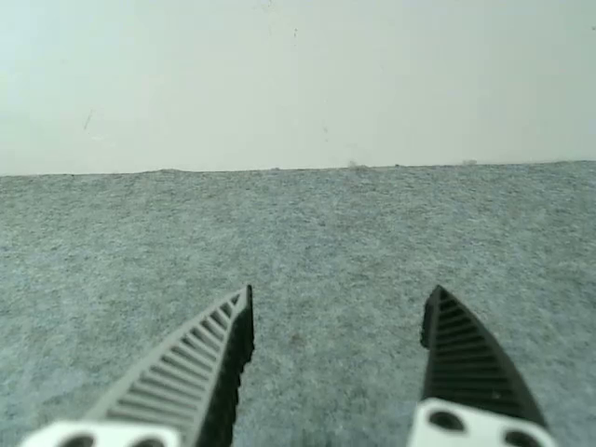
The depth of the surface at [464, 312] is 4.1 inches.
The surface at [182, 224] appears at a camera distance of 13.4 inches.
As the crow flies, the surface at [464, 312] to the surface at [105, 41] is 14.6 inches.
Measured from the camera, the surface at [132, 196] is 15.0 inches away.
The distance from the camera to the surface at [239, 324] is 4.2 inches.
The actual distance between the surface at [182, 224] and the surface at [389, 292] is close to 6.8 inches.
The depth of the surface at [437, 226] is 13.4 inches.
